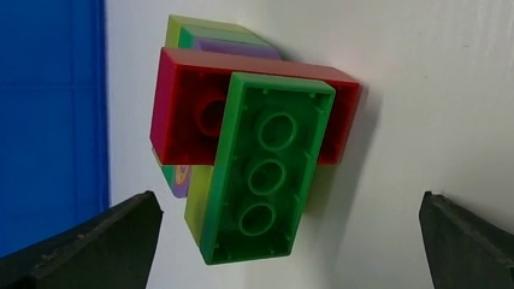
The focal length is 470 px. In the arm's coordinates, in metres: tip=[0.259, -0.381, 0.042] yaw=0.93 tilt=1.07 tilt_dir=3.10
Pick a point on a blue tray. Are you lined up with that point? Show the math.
Blue tray: at (15, 117)
Going straight down, the gripper lands at: (356, 194)
Gap right in the picture ≈ -0.214 m
Gap up in the picture ≈ 0.030 m
Picture right, in the arm's axes = (cos(yaw), sin(yaw)) = (cos(0.93), sin(0.93)) = (0.598, 0.802)
Picture up, in the arm's axes = (-sin(yaw), cos(yaw)) = (-0.802, 0.598)
Move = gap right × picture right + gap up × picture up = -0.214 × (0.598, 0.802) + 0.030 × (-0.802, 0.598) = (-0.152, -0.154) m
New position = tip + move = (0.259, -0.381) + (-0.152, -0.154) = (0.107, -0.535) m
Distance to move = √((-0.152)² + (-0.154)²) = 0.216 m
Lined up (within 0.02 m)? 0.216 ≥ 0.02, so no
